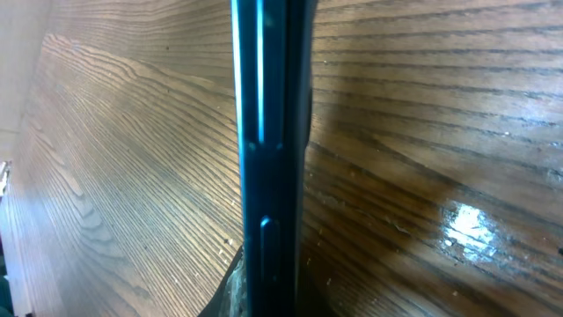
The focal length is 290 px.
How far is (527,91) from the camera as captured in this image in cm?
9.2

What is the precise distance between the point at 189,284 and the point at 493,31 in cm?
20.3

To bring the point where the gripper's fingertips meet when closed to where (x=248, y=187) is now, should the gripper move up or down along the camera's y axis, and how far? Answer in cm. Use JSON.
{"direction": "up", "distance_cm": 2.9}

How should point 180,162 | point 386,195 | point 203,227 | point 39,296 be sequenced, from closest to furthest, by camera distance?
point 386,195
point 203,227
point 180,162
point 39,296

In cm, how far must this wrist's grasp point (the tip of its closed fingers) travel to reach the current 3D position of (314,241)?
4.1

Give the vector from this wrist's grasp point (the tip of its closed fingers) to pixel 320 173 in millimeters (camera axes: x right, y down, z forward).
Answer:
(20, -27, 41)

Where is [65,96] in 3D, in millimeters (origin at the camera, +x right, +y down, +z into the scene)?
(-326, -92, 431)

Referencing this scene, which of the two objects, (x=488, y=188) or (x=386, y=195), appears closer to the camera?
(x=488, y=188)

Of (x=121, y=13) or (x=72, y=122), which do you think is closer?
(x=121, y=13)

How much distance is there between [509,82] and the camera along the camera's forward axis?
9.5 cm

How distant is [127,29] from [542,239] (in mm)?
376

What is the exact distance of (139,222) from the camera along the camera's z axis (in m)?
0.23

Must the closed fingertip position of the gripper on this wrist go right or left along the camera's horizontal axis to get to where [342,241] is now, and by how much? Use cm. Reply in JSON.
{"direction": "right", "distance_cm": 2.8}

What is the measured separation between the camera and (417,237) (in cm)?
10.6

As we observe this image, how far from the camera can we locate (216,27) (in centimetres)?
20.6

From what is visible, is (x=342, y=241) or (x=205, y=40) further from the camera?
(x=205, y=40)

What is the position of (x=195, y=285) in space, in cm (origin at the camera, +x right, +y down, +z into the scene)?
(-5.3, 8.2, 18.0)

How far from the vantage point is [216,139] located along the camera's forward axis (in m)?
0.19

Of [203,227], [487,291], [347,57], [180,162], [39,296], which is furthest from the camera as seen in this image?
[39,296]

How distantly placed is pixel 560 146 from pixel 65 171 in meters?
0.47

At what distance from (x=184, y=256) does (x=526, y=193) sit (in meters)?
0.18

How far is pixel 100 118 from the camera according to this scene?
325mm

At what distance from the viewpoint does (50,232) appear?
1.251 ft

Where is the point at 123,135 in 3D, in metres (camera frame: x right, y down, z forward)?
(-0.153, -0.021, 0.279)

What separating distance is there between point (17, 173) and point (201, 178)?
0.62m

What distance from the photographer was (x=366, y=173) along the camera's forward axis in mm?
121

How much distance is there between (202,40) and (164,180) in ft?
0.36
